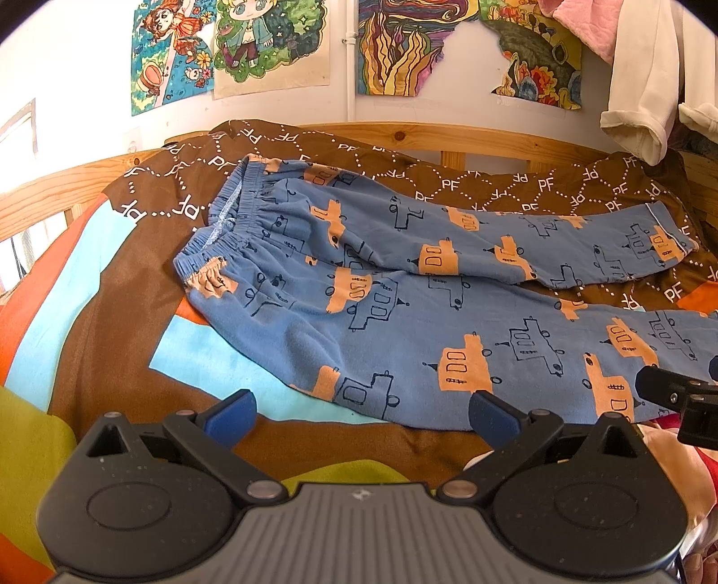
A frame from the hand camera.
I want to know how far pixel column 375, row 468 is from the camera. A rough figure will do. 16 cm
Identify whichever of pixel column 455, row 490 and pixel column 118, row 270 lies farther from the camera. Pixel column 118, row 270
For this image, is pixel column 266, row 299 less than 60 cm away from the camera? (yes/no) Yes
